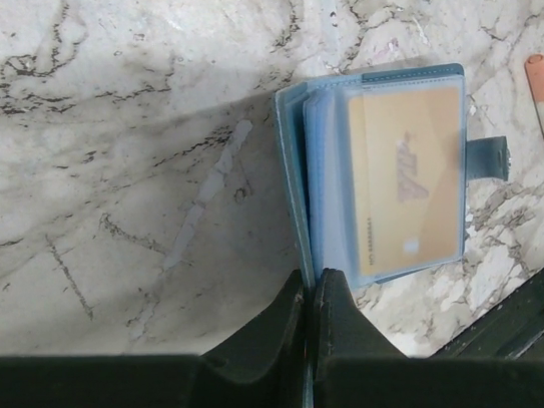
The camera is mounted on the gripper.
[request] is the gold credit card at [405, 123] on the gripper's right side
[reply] Yes
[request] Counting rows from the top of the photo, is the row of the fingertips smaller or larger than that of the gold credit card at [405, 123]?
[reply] Larger
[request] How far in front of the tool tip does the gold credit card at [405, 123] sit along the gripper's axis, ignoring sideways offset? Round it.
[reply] 6 cm
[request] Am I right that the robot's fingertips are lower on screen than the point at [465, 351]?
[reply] No
